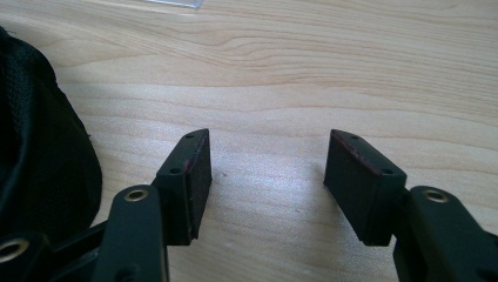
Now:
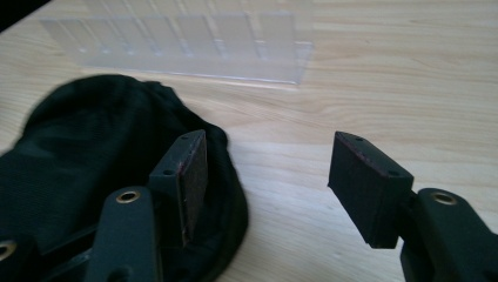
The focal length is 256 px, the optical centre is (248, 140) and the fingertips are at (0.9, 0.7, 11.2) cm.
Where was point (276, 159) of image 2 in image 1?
[155, 107]
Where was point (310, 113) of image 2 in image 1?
[210, 46]
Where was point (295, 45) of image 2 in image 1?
out of view
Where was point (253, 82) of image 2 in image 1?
[134, 3]
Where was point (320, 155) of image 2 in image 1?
[217, 102]
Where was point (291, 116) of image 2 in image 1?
[184, 50]
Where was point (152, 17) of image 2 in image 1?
out of view
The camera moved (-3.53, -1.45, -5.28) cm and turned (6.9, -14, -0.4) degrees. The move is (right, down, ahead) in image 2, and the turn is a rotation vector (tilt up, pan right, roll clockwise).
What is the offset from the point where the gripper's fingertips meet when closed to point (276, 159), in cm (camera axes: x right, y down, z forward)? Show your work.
Same point in image 1: (155, 107)
Lens distortion: small
With the camera's turn undone = (155, 107) rotated by (-6.9, 14, 0.4) degrees = (222, 139)
Disparity in x = 222 − 276 = -54 px
Pixels from centre = 222 − 248 = -26 px
Depth = (focal length × move right − pixels from centre × move ahead) / disparity = (256 × (-3.53) − (-26) × (-5.28)) / (-54) = (-903.68 − 137.28) / (-54) = -1040.96 / (-54) = 19.3 cm
Right of the camera = (x − centre x) × depth / focal length = (276 − 248) × 19.3 / 256 = 2.1 cm
Down from the camera = (y − centre y) × depth / focal length = (159 − 140) × 19.3 / 256 = 1.4 cm
Offset = (right, down, depth) − fingertips = (2.1, 1.4, 19.3) − (0.9, 0.7, 11.2) = (1.2, 0.7, 8.1) cm
Would closing now pinch that exact spot? no
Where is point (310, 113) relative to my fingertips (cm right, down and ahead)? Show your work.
Same point in image 1: (210, 46)
Lens distortion: small
With the camera's turn undone = (210, 46) rotated by (-6.9, 14, 0.4) degrees = (274, 80)
Disparity in x = 274 − 310 = -36 px
Pixels from centre = 274 − 248 = 26 px
Depth = (focal length × move right − pixels from centre × move ahead) / disparity = (256 × (-3.53) − 26 × (-5.28)) / (-36) = (-903.68 − (-137.28)) / (-36) = -766.4 / (-36) = 21.3 cm
Right of the camera = (x − centre x) × depth / focal length = (310 − 248) × 21.3 / 256 = 5.2 cm
Down from the camera = (y − centre y) × depth / focal length = (113 − 140) × 21.3 / 256 = -2.2 cm
Offset = (right, down, depth) − fingertips = (5.2, -2.2, 21.3) − (0.9, 0.7, 11.2) = (4.3, -2.9, 10.1) cm
Would closing now pinch that exact spot? no
